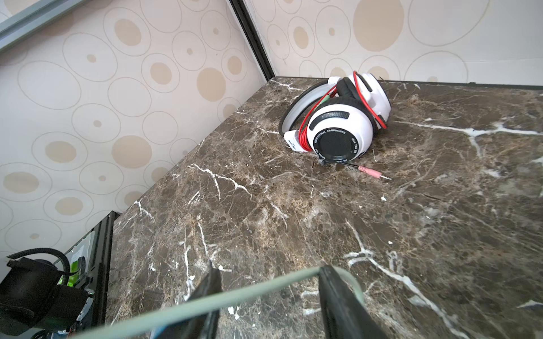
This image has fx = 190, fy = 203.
(1) If you faced the camera, which of your ears, left or right, would be farther from the pink audio plug?
Solution: Right
(2) Cutting the print down the middle and keeping only the left piece, would you still have most of the pink audio plug?
Solution: No
(3) If this photo were rotated 180 degrees, which would then sit nearer the top edge, the white-and-black headphones or the pink audio plug?
Solution: The pink audio plug
